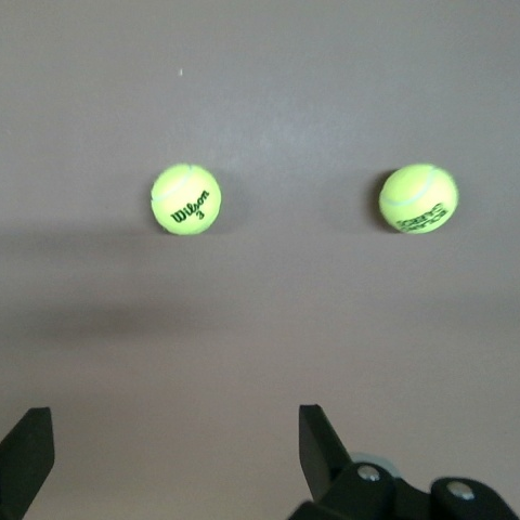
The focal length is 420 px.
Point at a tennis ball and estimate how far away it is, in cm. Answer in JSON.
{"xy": [419, 195], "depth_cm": 39.5}
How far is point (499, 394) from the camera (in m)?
0.492
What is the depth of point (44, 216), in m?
0.435
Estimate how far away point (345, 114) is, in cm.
42.6
